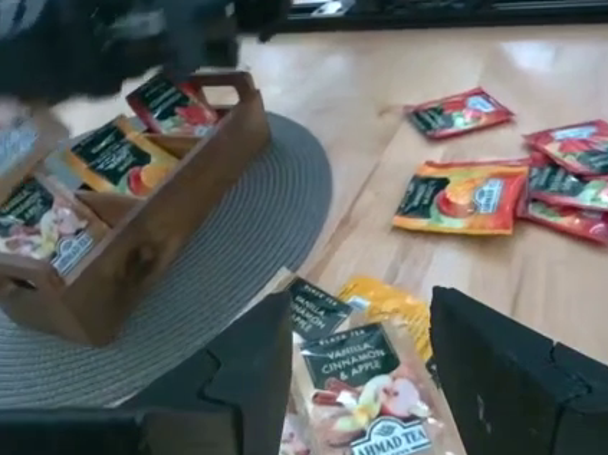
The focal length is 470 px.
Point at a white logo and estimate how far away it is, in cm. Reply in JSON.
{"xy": [394, 438], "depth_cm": 19.4}
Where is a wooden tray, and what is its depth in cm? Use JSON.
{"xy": [78, 307], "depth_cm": 25.8}
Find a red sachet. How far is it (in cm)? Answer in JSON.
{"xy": [469, 112], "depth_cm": 39.9}
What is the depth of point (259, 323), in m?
0.085
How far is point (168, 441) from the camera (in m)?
0.040
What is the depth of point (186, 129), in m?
0.396
